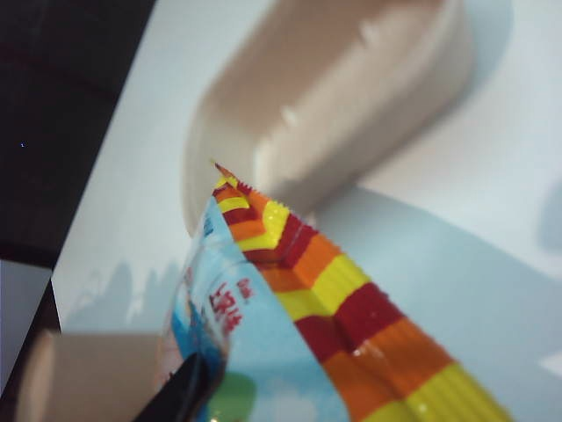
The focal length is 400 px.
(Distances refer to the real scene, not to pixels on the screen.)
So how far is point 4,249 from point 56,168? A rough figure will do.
roughly 1604 mm
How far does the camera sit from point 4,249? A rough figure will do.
Approximately 1003 mm.
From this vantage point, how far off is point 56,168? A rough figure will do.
It's 2416 mm away.
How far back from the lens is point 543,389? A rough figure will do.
Roughly 124 mm.
